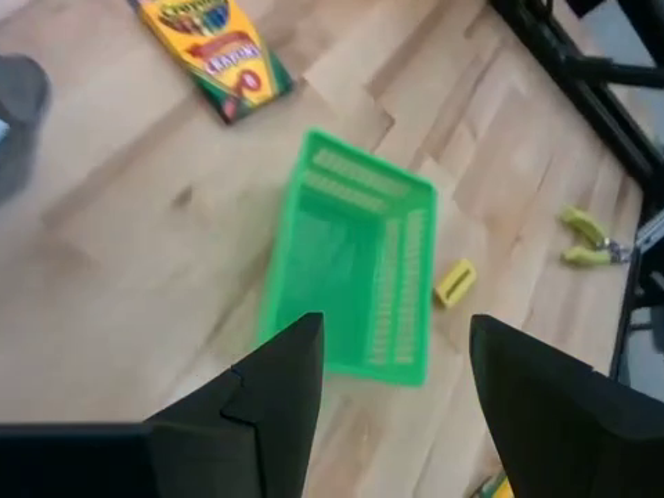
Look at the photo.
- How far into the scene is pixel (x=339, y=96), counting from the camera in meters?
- 0.387 metres.
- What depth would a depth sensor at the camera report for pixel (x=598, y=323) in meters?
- 0.492 metres.
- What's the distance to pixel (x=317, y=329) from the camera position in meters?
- 0.097 metres.
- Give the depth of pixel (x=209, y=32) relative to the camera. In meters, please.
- 0.327 metres.
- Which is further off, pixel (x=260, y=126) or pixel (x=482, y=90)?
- Pixel (x=482, y=90).
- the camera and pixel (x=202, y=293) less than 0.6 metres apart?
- Yes.
